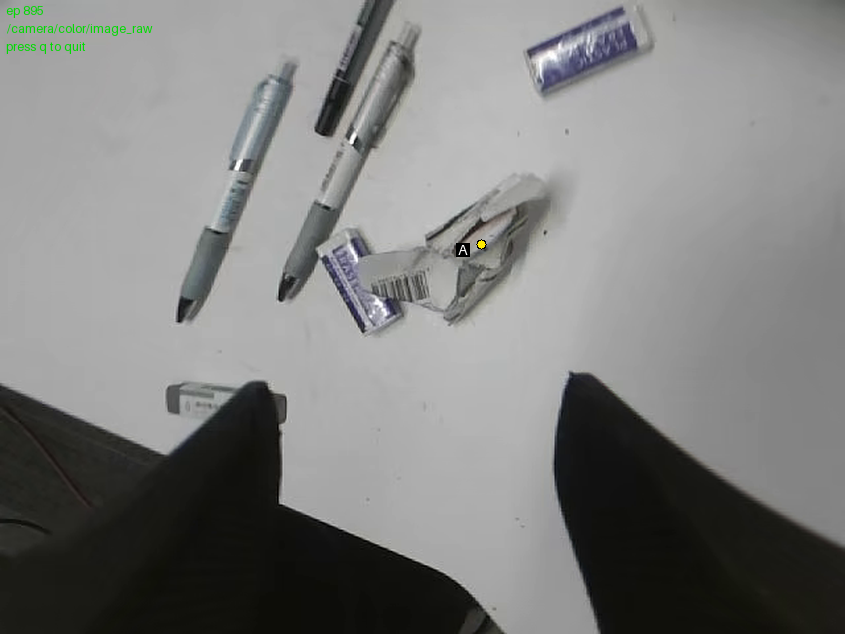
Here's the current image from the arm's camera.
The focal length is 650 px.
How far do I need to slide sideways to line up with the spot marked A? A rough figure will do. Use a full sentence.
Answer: I need to move sideways to line up with the spot marked A, and the move is 3 cm to the right.
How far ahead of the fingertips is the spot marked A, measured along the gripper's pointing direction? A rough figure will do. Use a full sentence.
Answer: Ignoring sideways offset, the spot marked A is ahead of the fingertips along the gripper's pointing direction by 16 cm.
